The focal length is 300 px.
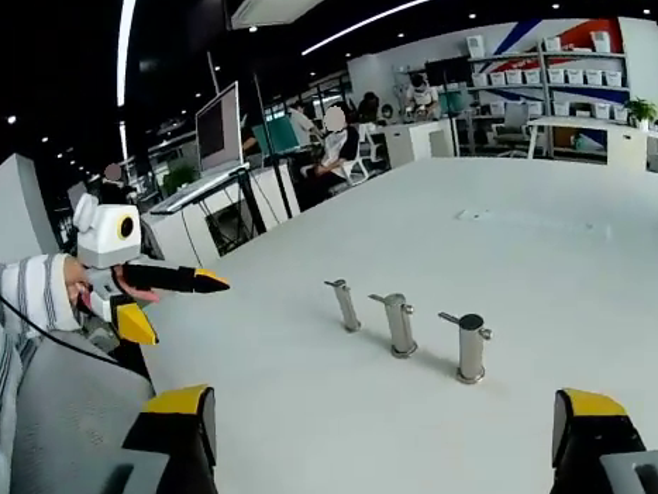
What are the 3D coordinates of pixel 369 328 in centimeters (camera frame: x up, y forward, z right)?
(-9.2, 32.7, 4.5)

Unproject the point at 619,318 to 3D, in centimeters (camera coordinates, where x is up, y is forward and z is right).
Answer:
(-7.3, 19.5, 30.2)

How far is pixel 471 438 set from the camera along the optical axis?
170 millimetres

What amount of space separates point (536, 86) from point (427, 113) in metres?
2.088

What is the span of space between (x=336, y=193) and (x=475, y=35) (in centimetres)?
449.4

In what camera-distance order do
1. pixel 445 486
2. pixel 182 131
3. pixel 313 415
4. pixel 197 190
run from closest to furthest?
pixel 445 486 < pixel 313 415 < pixel 197 190 < pixel 182 131

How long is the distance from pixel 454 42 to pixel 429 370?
6159 mm

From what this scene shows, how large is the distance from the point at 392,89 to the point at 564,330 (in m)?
6.238

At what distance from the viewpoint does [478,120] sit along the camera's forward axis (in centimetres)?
471.1

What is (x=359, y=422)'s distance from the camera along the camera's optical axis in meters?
0.217

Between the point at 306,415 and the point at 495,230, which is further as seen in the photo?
the point at 495,230

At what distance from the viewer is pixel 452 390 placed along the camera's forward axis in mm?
217

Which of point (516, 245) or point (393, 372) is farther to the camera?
point (516, 245)

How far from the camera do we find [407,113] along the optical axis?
4544 mm

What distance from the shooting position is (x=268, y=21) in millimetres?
2954

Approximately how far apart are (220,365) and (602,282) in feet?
1.614

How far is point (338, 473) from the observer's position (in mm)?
178

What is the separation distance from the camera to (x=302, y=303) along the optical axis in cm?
41.7

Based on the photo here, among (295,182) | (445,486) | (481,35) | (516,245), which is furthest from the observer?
(481,35)

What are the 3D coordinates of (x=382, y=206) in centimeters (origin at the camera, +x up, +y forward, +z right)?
(10.1, 72.2, 13.0)

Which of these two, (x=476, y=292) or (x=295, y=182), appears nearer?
(x=476, y=292)

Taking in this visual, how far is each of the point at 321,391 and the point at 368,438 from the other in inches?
2.84

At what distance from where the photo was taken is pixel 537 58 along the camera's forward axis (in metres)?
3.382
